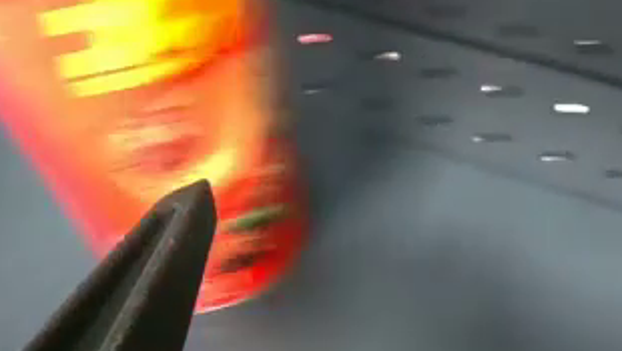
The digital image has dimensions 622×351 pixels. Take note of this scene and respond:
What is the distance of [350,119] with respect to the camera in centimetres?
27.9

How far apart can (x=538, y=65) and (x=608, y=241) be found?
0.295 feet

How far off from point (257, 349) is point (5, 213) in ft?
0.422

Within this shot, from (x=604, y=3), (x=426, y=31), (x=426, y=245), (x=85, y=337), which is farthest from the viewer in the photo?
(x=426, y=245)

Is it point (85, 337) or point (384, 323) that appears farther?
point (384, 323)

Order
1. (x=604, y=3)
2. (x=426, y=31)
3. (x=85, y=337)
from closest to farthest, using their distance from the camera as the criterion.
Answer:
(x=85, y=337)
(x=604, y=3)
(x=426, y=31)

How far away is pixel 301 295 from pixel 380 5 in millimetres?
112

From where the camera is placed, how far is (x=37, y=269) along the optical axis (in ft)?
0.907

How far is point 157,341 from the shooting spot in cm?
9.8

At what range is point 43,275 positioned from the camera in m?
0.275

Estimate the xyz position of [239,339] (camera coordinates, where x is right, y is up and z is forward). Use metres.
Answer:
(-0.026, -0.061, 0.247)

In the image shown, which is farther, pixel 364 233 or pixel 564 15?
pixel 364 233

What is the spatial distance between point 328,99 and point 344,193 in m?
0.041

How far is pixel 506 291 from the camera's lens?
0.246 m

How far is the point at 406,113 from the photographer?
0.259m

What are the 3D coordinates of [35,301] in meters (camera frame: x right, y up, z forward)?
(-0.103, -0.049, 0.267)

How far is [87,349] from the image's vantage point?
89 millimetres

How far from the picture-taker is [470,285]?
250 millimetres

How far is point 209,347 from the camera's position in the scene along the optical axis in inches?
9.69

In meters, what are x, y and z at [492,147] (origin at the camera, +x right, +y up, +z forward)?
(0.071, 0.011, 0.252)

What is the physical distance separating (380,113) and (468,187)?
52 millimetres

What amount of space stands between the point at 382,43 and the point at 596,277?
12.4 centimetres
